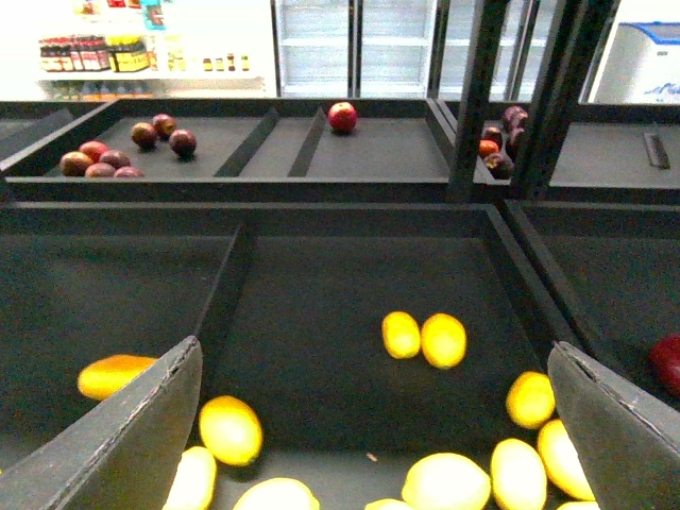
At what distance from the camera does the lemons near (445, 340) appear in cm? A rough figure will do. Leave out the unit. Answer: 62
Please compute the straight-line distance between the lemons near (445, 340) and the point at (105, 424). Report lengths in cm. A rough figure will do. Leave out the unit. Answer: 59
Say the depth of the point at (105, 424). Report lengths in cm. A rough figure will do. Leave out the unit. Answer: 7
